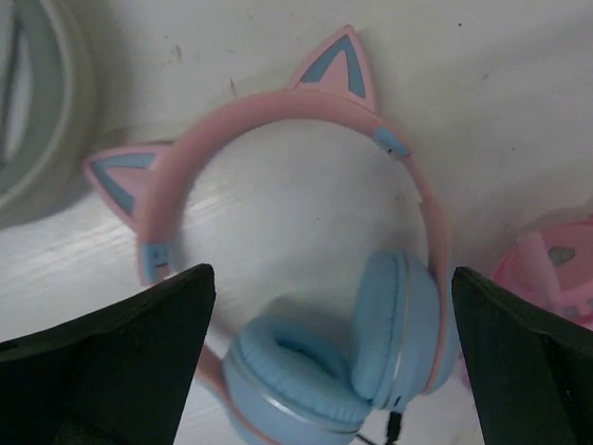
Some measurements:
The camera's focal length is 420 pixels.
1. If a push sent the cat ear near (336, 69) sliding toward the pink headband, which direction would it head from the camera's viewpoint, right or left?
Left
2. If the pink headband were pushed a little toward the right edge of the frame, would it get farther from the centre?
No
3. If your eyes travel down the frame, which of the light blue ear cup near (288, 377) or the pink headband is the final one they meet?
The light blue ear cup
